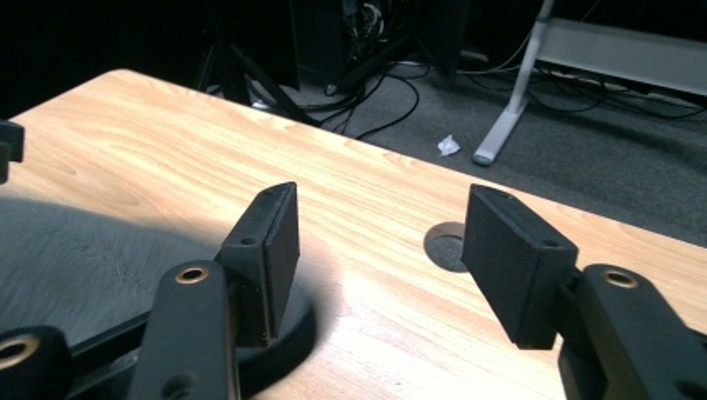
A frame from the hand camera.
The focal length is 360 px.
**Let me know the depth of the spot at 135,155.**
38.8 centimetres

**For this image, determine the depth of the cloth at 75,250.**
29.7 centimetres

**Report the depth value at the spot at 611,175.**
123.4 centimetres

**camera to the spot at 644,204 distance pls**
114.2 centimetres

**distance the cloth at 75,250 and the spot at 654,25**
186.8 centimetres

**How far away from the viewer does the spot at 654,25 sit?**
136.1 centimetres

